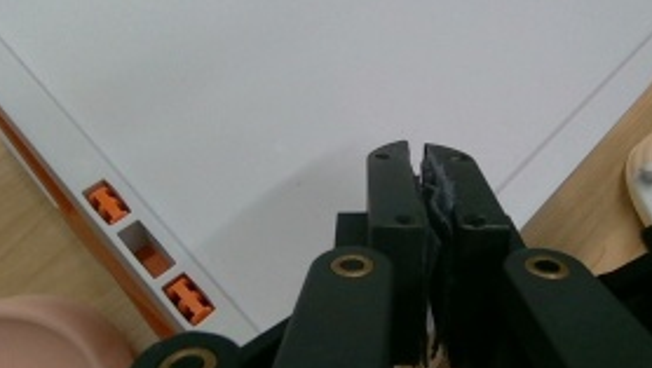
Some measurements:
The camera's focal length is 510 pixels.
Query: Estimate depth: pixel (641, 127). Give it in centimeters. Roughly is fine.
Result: 36 cm
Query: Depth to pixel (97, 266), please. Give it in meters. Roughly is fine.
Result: 0.27 m
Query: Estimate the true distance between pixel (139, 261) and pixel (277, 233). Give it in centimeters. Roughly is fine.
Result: 3 cm
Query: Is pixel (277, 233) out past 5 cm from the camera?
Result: yes
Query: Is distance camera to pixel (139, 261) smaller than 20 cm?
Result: yes
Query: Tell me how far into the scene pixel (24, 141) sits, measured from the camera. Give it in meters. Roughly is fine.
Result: 0.11 m
